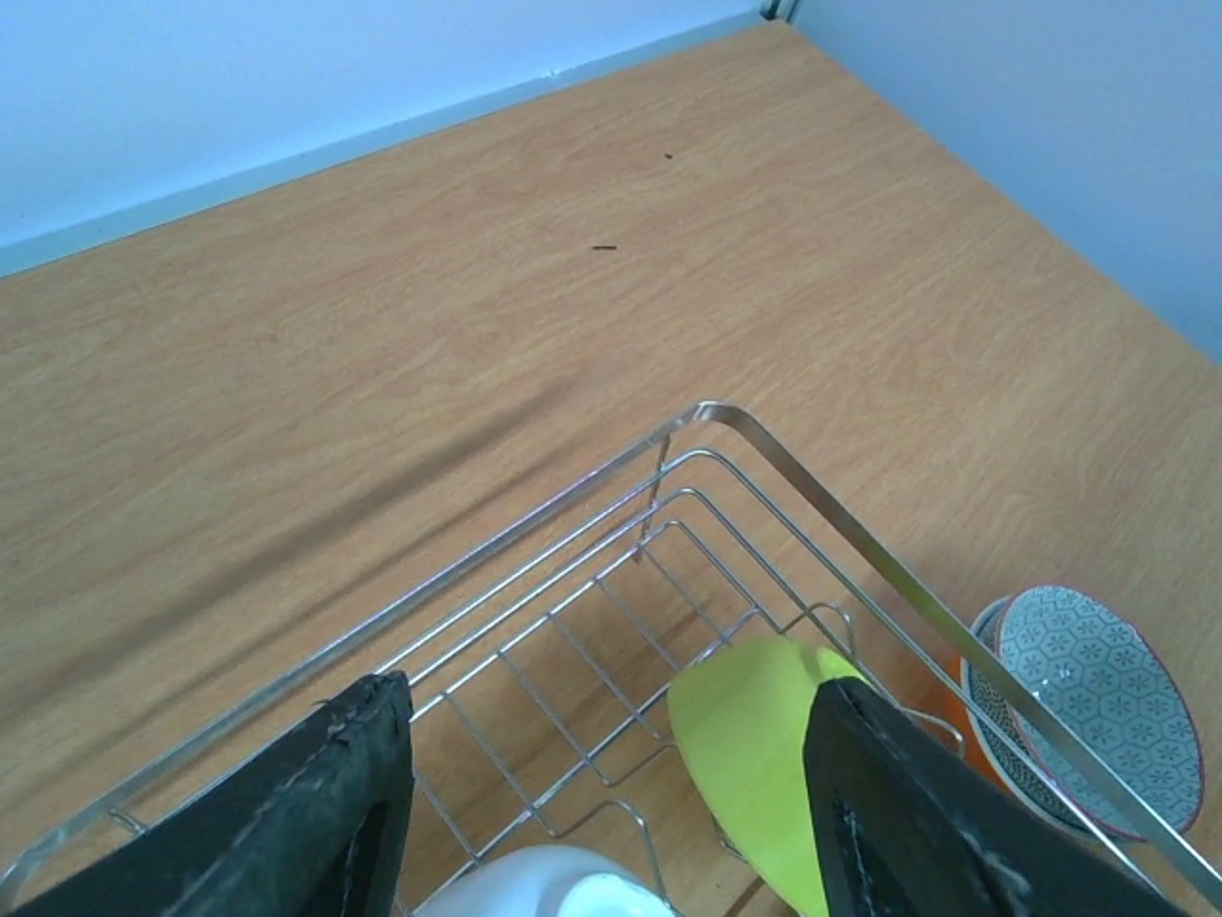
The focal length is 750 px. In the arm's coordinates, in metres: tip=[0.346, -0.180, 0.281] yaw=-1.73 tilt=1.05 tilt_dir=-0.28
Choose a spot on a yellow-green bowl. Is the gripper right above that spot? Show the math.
Yellow-green bowl: at (739, 705)
Spot straight below the gripper: (472, 872)
Gap right in the picture: about 0.080 m
Gap up in the picture: about 0.046 m
Picture right, in the arm's axes = (cos(yaw), sin(yaw)) = (cos(-1.73), sin(-1.73)) = (-0.159, -0.987)
Picture up, in the arm's axes = (-sin(yaw), cos(yaw)) = (0.987, -0.159)
Move = gap right * picture right + gap up * picture up = 0.080 * (-0.159, -0.987) + 0.046 * (0.987, -0.159) = (0.033, -0.086) m
Goal = tip + move = (0.346, -0.180) + (0.033, -0.086) = (0.379, -0.266) m
Length of the move = sqrt(0.033^2 + (-0.086)^2) = 0.092 m
Lined up (within 0.02 m)? 0.092 >= 0.02, so no
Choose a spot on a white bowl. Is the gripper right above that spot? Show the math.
White bowl: at (554, 879)
Spot straight below the gripper: (472, 872)
Gap right in the picture: about 0.018 m
Gap up in the picture: about -0.009 m
Picture right, in the arm's axes = (cos(yaw), sin(yaw)) = (cos(-1.73), sin(-1.73)) = (-0.159, -0.987)
Picture up, in the arm's axes = (-sin(yaw), cos(yaw)) = (0.987, -0.159)
Move = gap right * picture right + gap up * picture up = 0.018 * (-0.159, -0.987) + (-0.009) * (0.987, -0.159) = (-0.012, -0.016) m
Goal = tip + move = (0.346, -0.180) + (-0.012, -0.016) = (0.334, -0.196) m
Length of the move = sqrt((-0.012)^2 + (-0.016)^2) = 0.02000 m
Lined up (within 0.02 m)? 0.02000 >= 0.02, so no
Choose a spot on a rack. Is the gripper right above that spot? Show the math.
Rack: at (541, 650)
Spot straight below the gripper: (472, 872)
Gap right in the picture: about 0.023 m
Gap up in the picture: about 0.099 m
Picture right, in the arm's axes = (cos(yaw), sin(yaw)) = (cos(-1.73), sin(-1.73)) = (-0.159, -0.987)
Picture up, in the arm's axes = (-sin(yaw), cos(yaw)) = (0.987, -0.159)
Move = gap right * picture right + gap up * picture up = 0.023 * (-0.159, -0.987) + 0.099 * (0.987, -0.159) = (0.094, -0.038) m
Goal = tip + move = (0.346, -0.180) + (0.094, -0.038) = (0.440, -0.218) m
Length of the move = sqrt(0.094^2 + (-0.038)^2) = 0.101 m
Lined up (within 0.02 m)? 0.101 >= 0.02, so no
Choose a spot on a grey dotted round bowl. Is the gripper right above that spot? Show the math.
Grey dotted round bowl: at (1075, 654)
Spot straight below the gripper: (472, 872)
Gap right in the picture: about 0.301 m
Gap up in the picture: about 0.107 m
Picture right, in the arm's axes = (cos(yaw), sin(yaw)) = (cos(-1.73), sin(-1.73)) = (-0.159, -0.987)
Picture up, in the arm's axes = (-sin(yaw), cos(yaw)) = (0.987, -0.159)
Move = gap right * picture right + gap up * picture up = 0.301 * (-0.159, -0.987) + 0.107 * (0.987, -0.159) = (0.058, -0.314) m
Goal = tip + move = (0.346, -0.180) + (0.058, -0.314) = (0.404, -0.494) m
Length of the move = sqrt(0.058^2 + (-0.314)^2) = 0.319 m
Lined up (within 0.02 m)? 0.319 >= 0.02, so no
